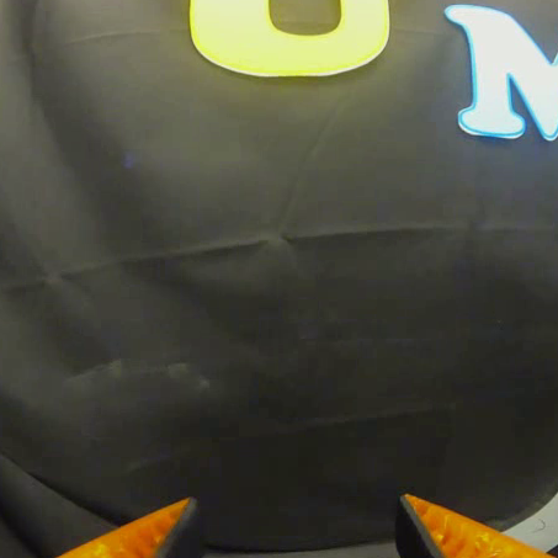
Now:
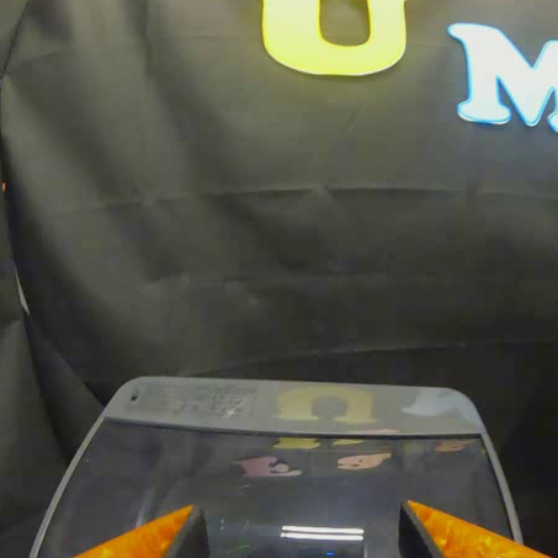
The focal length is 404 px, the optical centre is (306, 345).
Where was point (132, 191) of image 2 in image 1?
[32, 264]
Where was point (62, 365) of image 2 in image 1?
[2, 465]
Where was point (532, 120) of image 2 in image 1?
[551, 132]
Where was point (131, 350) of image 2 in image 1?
[70, 448]
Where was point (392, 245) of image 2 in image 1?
[373, 306]
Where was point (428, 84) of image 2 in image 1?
[418, 86]
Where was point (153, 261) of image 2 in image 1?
[74, 349]
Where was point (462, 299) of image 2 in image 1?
[457, 361]
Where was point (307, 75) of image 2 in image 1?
[253, 79]
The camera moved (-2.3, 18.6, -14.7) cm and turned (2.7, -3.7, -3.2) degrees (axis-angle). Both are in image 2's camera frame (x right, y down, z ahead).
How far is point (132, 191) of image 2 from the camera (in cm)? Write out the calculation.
Same point in image 1: (32, 264)
Lens distortion: too large to triangulate
Estimated depth ≈ 60.7 cm
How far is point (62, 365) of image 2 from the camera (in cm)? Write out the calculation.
Same point in image 1: (2, 465)
Lens distortion: too large to triangulate
Estimated depth ≈ 68.1 cm
